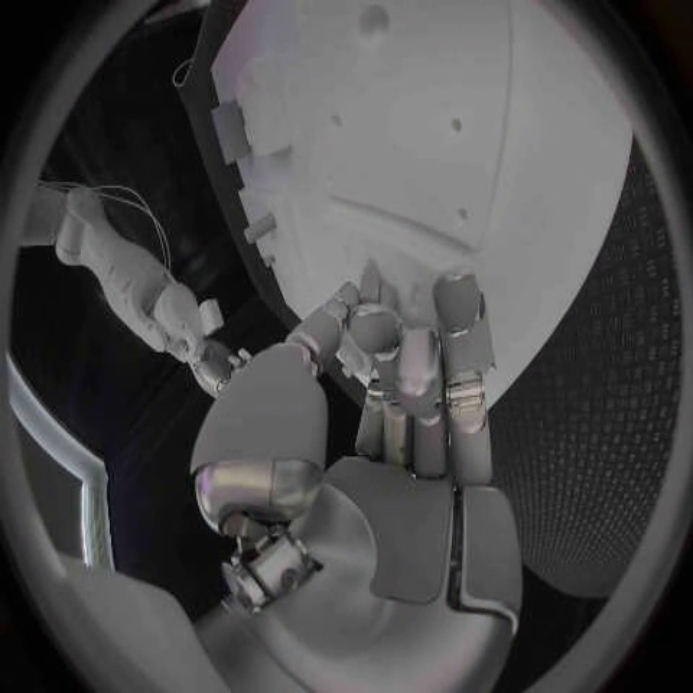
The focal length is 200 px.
Q: Distance of the board near 433,145 from the lens (meters)? Number only.
A: 0.062
Q: For the log: distance between the board near 433,145 and point 194,338 (meters)? Number only.
A: 0.383
Q: camera to point 337,195 distance pls
Give it in meters. Number only.
A: 0.121
Q: At what distance from the camera does point 299,299 appear (meters)? Number only.
A: 0.325
